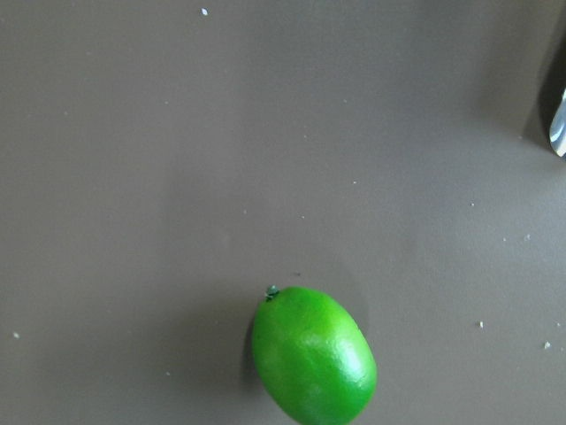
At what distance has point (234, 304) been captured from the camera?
224mm

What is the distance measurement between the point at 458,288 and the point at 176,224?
0.523 ft

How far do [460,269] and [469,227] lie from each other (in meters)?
0.024

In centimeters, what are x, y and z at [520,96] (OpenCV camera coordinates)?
(12.9, -6.3, 22.3)

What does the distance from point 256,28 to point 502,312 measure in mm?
206

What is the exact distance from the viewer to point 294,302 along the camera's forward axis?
19.0 centimetres

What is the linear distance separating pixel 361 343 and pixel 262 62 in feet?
0.494

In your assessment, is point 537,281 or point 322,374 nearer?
point 322,374

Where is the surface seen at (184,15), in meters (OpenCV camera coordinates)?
(-0.052, -0.102, 0.214)

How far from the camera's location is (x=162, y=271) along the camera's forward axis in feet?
0.727

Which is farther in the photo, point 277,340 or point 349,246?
point 349,246

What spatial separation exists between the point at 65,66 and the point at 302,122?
0.127 m

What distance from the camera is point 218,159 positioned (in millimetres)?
219

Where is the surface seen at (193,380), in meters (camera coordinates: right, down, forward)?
(-0.050, 0.093, 0.226)

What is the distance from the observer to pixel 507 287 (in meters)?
0.229

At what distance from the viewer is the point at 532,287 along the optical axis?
0.230m

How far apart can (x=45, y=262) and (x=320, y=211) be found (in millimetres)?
150

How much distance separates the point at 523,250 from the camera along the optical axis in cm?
22.8

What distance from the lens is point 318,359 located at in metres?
0.179

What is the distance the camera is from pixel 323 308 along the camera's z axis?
0.190 meters

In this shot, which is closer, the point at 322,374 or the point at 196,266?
the point at 322,374
